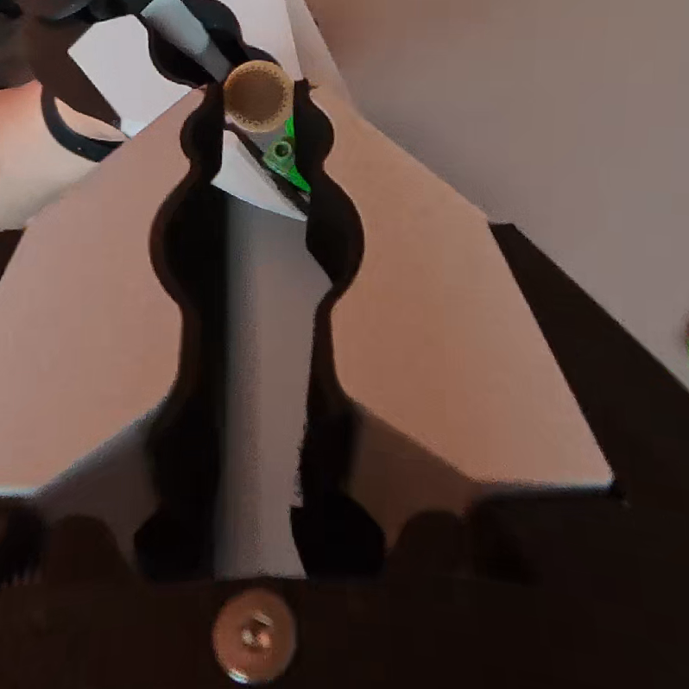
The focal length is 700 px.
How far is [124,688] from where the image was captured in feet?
0.179

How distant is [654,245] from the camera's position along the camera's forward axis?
22.3cm

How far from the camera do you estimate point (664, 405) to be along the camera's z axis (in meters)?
0.080

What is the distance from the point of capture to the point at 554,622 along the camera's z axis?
0.060 m

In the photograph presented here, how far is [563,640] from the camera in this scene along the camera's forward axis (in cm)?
6.0
